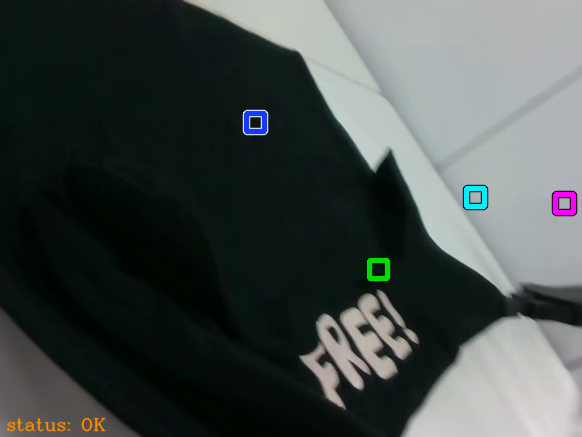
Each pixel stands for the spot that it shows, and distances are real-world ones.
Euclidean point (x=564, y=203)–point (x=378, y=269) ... 54.3 centimeters
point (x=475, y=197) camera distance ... 95.1 centimeters
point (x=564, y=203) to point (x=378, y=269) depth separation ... 40.0 centimeters
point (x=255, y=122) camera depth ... 47.0 centimeters
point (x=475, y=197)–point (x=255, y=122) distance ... 59.6 centimeters
